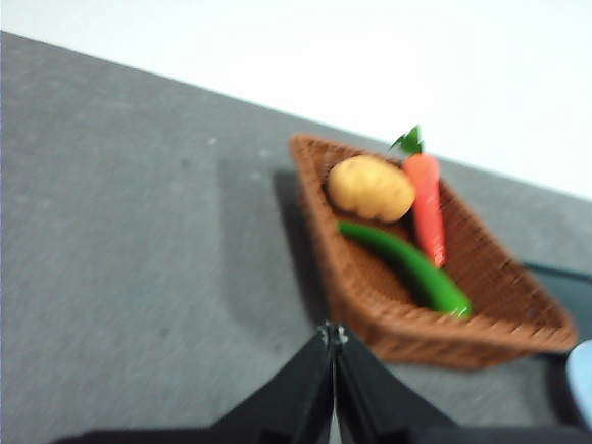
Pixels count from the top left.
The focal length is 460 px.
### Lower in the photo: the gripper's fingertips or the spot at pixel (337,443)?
In the photo, the spot at pixel (337,443) appears lower than the gripper's fingertips.

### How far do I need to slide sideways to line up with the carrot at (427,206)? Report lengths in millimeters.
That's 96 millimeters to the right.

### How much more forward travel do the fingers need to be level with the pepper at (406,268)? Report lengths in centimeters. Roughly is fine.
25 centimeters along the approach axis.

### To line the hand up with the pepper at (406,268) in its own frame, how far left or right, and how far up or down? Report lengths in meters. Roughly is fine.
The in-plane displacement from the gripper axis to the pepper at (406,268) amounts to 0.06 meters to the right and 0.09 meters down.

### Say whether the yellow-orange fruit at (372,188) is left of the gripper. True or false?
false

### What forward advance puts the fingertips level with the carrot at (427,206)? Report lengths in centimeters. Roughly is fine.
I'd say 35 centimeters.

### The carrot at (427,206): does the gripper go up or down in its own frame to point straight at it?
In the end effector's frame, the vertical direction toward the carrot at (427,206) is down.

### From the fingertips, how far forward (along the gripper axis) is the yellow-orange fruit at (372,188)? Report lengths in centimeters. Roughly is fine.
Looks like 33 centimeters.

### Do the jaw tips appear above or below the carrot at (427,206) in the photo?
The jaw tips appear below the carrot at (427,206) in the photo.

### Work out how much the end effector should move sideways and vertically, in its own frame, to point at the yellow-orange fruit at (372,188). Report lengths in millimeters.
Shift 37 millimeters to the right and 35 millimeters down.

